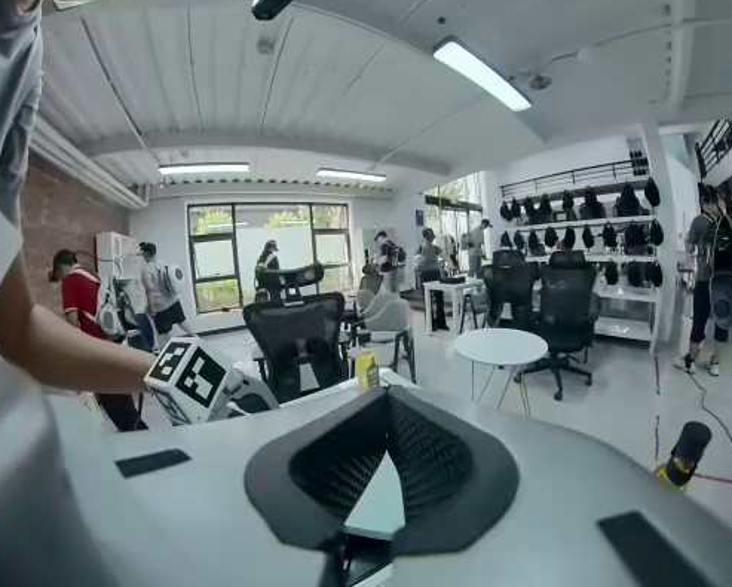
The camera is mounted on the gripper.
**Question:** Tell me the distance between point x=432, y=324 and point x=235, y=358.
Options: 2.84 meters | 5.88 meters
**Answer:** 2.84 meters

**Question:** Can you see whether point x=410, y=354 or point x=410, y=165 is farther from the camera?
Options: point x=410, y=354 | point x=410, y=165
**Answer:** point x=410, y=165

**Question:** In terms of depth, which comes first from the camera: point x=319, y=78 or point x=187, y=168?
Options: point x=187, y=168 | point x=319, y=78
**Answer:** point x=319, y=78

